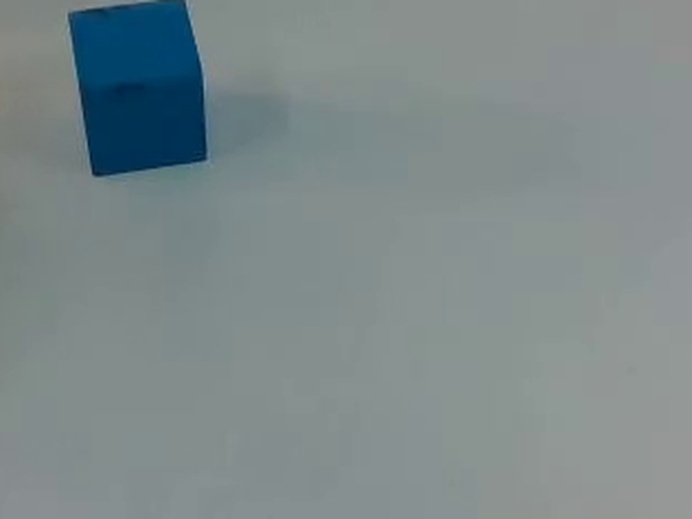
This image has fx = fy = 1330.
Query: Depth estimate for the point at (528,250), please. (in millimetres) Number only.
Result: 540
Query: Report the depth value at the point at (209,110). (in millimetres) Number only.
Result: 593
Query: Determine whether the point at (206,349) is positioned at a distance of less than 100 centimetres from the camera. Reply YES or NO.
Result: YES.
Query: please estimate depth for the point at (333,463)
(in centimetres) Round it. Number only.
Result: 47
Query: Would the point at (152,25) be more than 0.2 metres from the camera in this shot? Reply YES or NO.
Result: YES.
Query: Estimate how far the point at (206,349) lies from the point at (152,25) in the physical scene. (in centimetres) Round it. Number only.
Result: 14
